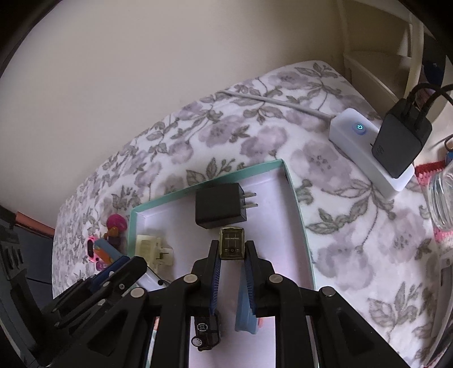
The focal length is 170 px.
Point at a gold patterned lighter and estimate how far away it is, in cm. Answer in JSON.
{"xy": [231, 243], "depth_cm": 11.9}
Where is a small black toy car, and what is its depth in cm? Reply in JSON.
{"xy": [206, 332], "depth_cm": 13.6}
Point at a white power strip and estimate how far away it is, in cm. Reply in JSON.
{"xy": [365, 146], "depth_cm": 14.0}
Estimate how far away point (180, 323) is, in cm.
5.0
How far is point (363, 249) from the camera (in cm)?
13.4
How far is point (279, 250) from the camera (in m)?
0.169
